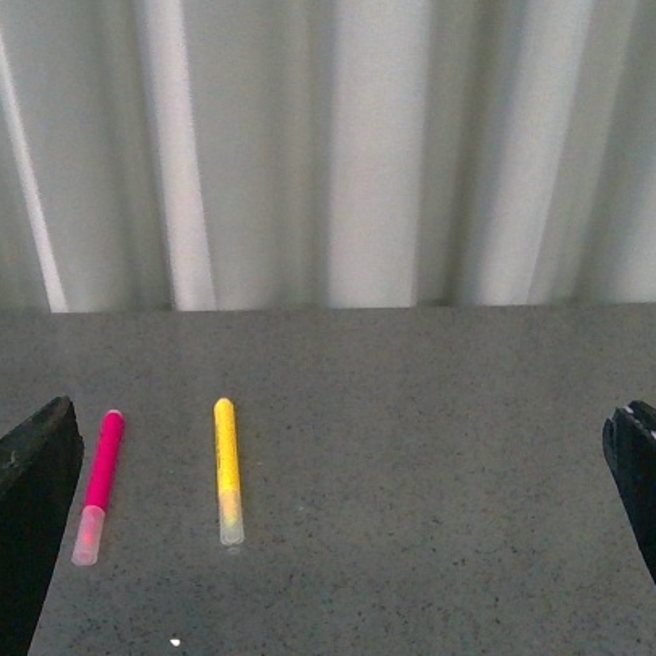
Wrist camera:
Question: left or right of the gripper, the pink pen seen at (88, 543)?
Options: right | left
Answer: left

Question: Depth estimate for the pink pen, please.
Options: 72.4 cm | 41.1 cm
Answer: 41.1 cm

Question: From the gripper's perspective, how far above or below its aim is the pink pen?
Options: 28.5 cm down | 28.5 cm up
Answer: 28.5 cm down

